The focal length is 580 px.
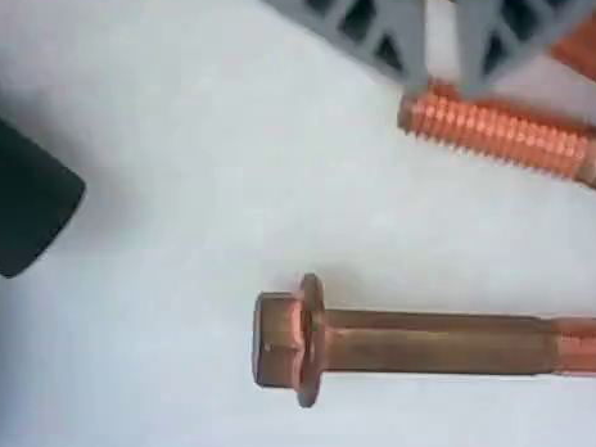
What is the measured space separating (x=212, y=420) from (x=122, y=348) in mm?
34

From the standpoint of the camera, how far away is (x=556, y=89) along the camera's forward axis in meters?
0.215

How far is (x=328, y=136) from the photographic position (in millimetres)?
205

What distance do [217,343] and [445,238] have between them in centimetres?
8.0

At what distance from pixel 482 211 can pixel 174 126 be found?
10.8cm

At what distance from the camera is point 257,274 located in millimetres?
183

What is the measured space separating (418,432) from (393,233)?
0.196 ft

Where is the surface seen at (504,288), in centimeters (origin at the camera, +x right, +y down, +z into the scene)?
(6.4, 2.0, 18.9)

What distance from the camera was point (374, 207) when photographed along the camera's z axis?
196 millimetres

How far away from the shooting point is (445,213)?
0.646ft

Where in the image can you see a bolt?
(533,144)

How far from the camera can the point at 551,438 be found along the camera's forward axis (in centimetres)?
17.3

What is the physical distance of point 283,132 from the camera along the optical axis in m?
0.204

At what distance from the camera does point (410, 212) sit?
19.6 centimetres

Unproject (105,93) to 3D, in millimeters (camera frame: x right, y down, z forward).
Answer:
(-69, -47, 205)
